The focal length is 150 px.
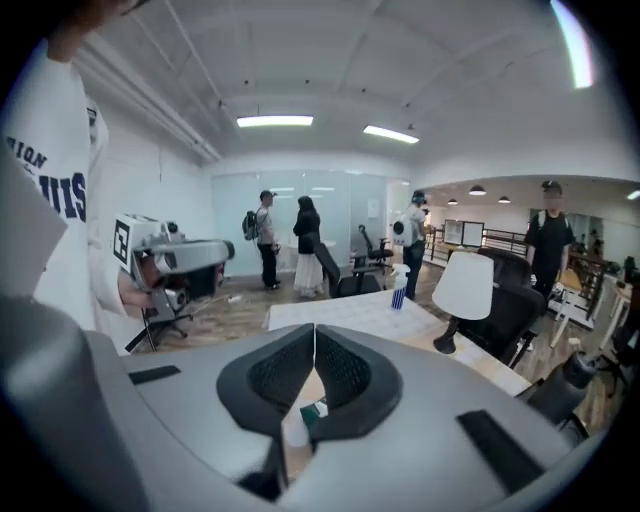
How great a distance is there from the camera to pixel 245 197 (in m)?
3.199

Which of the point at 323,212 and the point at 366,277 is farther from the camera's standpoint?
the point at 323,212

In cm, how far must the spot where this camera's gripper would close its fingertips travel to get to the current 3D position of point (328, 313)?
70.4

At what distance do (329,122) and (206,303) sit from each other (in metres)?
4.624

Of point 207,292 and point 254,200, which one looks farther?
point 254,200

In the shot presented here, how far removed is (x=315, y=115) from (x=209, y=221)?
348.2 cm

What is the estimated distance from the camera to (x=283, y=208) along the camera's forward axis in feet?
11.132

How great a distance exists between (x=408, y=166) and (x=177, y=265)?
527.7 cm

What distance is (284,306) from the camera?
0.819 meters

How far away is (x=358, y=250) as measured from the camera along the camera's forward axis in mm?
3903

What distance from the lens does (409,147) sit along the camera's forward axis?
11.760 ft

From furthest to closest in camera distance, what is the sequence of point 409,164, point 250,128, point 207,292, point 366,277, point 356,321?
point 409,164 > point 250,128 > point 366,277 > point 356,321 > point 207,292

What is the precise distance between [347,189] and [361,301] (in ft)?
10.930

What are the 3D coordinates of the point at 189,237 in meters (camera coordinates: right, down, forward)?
(-2.560, -0.306, 2.493)

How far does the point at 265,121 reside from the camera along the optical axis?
6.331 ft

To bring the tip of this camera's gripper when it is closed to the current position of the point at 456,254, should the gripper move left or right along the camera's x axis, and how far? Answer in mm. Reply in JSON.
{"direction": "right", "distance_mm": 487}

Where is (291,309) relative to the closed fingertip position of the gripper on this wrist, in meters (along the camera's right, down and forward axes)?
(-0.135, 0.257, 0.685)

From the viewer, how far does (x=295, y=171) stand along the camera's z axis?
328.8cm

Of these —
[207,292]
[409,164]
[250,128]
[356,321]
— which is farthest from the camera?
[409,164]

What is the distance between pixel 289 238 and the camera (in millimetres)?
3532

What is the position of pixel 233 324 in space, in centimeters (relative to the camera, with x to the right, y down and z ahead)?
(-110.5, 94.5, 173.5)

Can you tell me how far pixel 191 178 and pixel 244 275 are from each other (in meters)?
2.533

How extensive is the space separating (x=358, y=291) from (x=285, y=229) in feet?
8.064

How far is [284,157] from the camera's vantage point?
318.0cm

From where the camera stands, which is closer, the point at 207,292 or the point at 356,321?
the point at 207,292

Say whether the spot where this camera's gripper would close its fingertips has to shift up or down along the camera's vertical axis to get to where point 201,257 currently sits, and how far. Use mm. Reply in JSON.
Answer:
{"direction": "up", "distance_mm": 47}

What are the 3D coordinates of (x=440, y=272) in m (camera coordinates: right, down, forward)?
(3.067, 0.493, 3.156)
